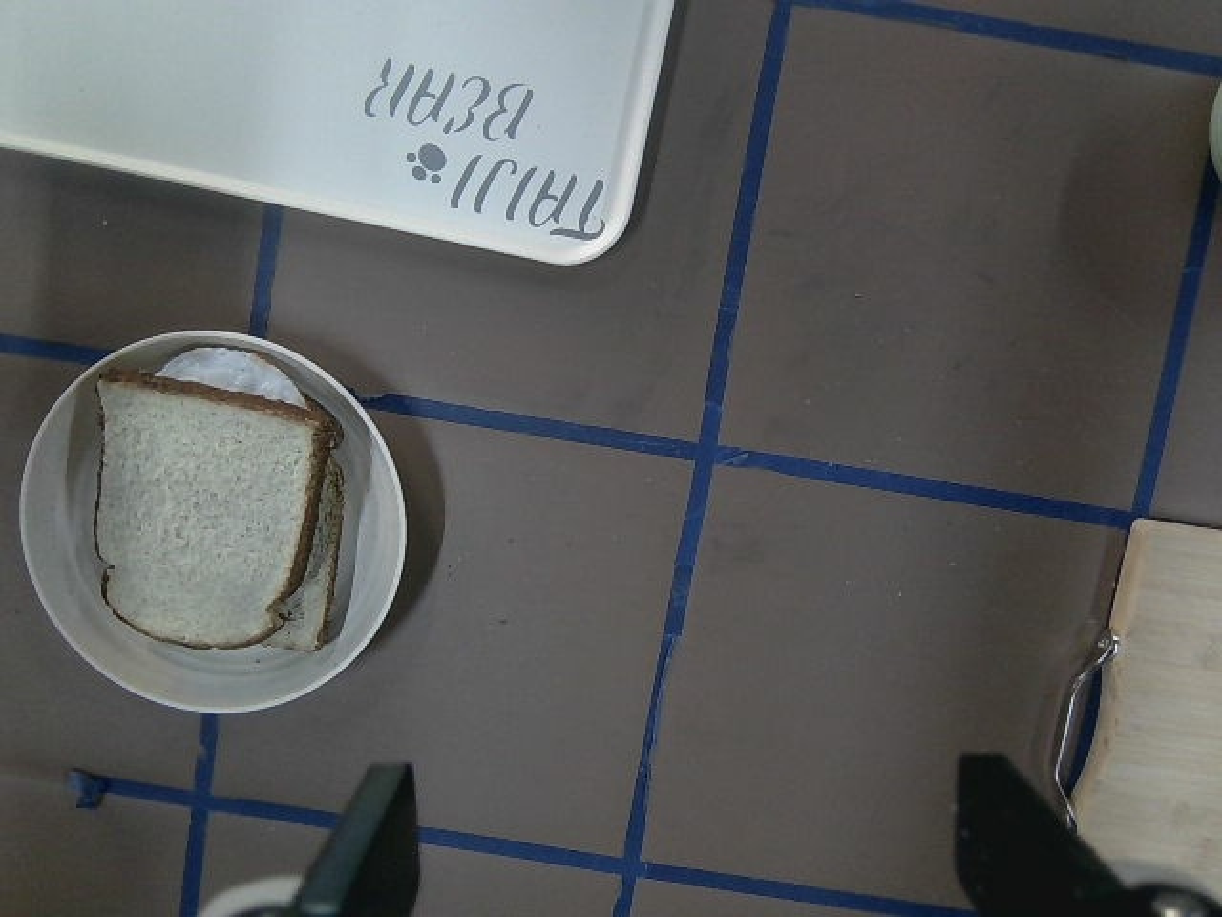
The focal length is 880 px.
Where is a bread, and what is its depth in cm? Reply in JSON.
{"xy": [210, 476], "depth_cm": 43.5}
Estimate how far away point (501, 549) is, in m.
0.482
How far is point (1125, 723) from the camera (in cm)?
47.7
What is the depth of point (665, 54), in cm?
45.3
